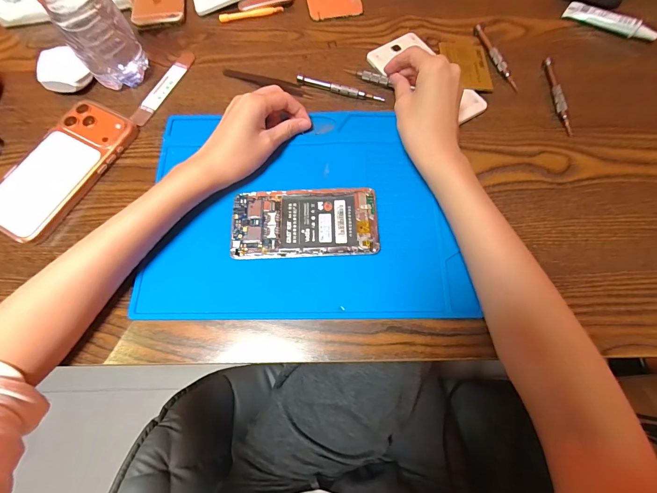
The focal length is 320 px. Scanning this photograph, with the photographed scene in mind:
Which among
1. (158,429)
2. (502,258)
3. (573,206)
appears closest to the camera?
(502,258)

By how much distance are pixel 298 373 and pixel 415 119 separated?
0.354 metres

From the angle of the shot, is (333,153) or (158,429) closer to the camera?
(333,153)

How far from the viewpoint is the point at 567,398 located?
0.221 metres

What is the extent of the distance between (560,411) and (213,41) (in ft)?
1.727

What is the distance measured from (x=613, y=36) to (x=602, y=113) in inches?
5.09

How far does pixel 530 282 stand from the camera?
252 mm

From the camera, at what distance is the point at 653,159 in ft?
1.121

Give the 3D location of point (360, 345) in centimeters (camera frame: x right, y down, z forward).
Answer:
(2.8, 8.7, 28.5)

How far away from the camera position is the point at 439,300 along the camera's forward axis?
0.296m

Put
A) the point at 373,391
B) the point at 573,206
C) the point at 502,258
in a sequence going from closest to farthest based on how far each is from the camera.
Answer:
the point at 502,258
the point at 573,206
the point at 373,391

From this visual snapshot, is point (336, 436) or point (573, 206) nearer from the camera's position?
point (573, 206)

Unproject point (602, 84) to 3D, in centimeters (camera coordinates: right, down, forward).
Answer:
(32.3, -19.0, 38.1)

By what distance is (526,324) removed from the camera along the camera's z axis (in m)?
0.245

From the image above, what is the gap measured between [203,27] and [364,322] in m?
0.430

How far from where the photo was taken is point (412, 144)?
1.016ft

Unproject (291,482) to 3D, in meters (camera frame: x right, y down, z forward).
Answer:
(-0.047, 0.298, 0.410)

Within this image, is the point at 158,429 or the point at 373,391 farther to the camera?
the point at 158,429

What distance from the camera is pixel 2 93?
39.3 cm

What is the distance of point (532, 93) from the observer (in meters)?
0.370

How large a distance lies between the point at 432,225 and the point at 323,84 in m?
0.207

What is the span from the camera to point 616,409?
211 mm

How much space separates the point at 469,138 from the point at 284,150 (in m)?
0.202
